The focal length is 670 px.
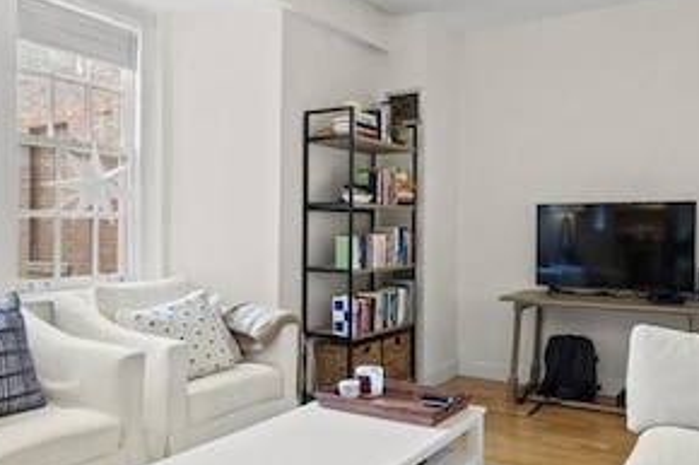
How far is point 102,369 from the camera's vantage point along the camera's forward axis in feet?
8.16

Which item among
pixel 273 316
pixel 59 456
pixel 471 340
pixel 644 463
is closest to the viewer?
pixel 644 463

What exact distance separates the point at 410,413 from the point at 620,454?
147 cm

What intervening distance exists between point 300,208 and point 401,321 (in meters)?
1.00

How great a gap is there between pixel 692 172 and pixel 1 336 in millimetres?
3838

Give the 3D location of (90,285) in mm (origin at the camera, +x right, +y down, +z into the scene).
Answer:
(-1374, 287, 3604)

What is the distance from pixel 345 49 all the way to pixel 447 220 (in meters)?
1.37

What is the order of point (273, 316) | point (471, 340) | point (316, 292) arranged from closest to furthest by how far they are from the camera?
point (273, 316) → point (316, 292) → point (471, 340)

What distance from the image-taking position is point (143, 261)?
3.91 metres

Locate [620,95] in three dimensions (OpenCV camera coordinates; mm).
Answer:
(1756, -883, 4332)

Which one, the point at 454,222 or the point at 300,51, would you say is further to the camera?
the point at 454,222

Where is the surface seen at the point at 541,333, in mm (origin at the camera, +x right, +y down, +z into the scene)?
(1289, 685, 4458)

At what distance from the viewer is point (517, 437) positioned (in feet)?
11.2

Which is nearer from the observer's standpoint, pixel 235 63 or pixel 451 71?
pixel 235 63

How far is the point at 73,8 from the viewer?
3.51m

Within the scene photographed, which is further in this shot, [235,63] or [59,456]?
[235,63]

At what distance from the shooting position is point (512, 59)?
473 cm

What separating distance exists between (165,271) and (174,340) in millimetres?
1252

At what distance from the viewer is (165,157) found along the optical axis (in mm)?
3963

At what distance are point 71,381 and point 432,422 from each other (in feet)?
4.53

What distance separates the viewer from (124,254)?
385 centimetres

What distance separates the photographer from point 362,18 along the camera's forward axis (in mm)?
4300

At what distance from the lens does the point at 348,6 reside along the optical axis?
13.7 ft
